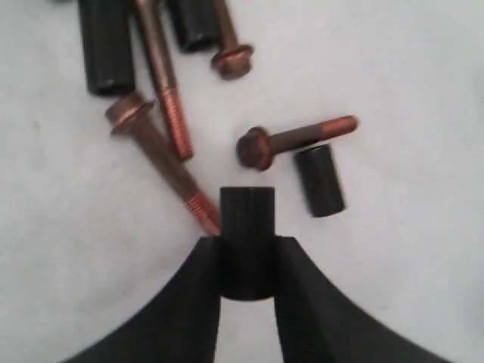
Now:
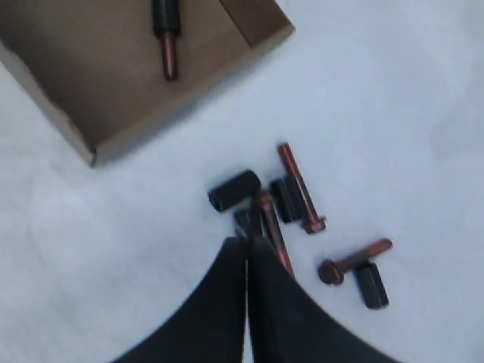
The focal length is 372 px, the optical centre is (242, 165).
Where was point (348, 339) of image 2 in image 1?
on the gripper
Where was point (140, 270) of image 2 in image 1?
out of view
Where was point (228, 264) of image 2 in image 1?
on the gripper
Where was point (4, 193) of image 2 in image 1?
out of view
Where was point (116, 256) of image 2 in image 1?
out of view
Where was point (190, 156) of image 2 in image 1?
out of view
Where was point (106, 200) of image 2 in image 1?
out of view
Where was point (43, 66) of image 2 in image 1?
out of view
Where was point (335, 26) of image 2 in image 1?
out of view
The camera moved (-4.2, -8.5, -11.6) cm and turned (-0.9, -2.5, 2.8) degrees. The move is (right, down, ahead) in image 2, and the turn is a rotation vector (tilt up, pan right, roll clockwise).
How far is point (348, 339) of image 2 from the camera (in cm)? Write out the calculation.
Same point in image 1: it moves with the camera, so can't triangulate
Depth by eye ≈ 6.5 cm
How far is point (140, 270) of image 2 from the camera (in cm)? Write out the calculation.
Same point in image 1: out of view, so can't triangulate
Depth by eye ≈ 23.4 cm
